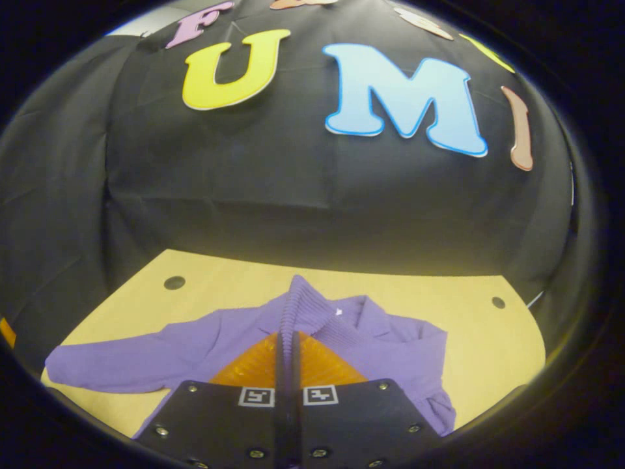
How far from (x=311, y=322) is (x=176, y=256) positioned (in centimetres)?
57.8

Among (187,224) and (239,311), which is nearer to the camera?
(239,311)

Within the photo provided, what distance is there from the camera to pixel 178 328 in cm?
28.1

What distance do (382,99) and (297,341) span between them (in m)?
0.47

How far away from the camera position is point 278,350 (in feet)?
0.35

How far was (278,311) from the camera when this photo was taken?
0.36m

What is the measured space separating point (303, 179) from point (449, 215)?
35.8 centimetres

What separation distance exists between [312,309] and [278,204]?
344 millimetres

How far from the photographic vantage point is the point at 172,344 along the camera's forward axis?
0.24 meters

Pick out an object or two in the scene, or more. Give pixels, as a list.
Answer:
- purple sweater (338, 312)
- tan table (510, 352)

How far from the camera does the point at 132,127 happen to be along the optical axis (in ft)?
1.32

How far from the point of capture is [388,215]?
44.6 cm

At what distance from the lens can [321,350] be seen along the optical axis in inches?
4.26

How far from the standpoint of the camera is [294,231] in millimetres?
500

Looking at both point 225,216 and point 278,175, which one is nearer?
point 278,175

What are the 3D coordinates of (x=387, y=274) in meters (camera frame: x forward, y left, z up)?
(0.518, -0.201, -0.117)

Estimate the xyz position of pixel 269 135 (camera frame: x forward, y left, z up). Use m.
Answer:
(0.406, 0.087, 0.249)
